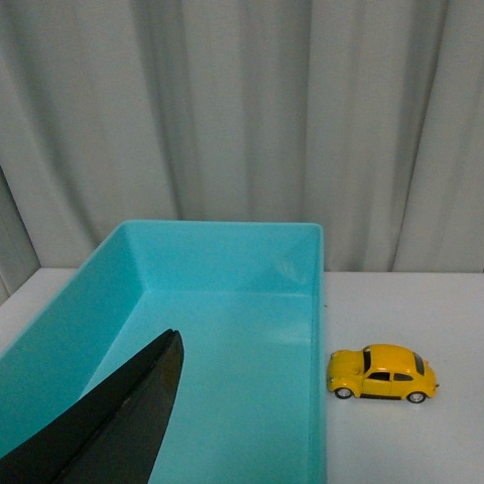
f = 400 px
**Up or down relative to the camera picture to get the arm pointing at the beetle toy at column 382, row 372?
A: up
B: down**
B

**Lateral shift needed to align the end effector with the beetle toy at column 382, row 372?
A: left: 6.7 centimetres
B: right: 6.7 centimetres**
B

**distance from camera to the beetle toy at column 382, row 372?
A: 37.9 centimetres
B: 9.4 centimetres
C: 18.9 centimetres
D: 76.3 centimetres**
A

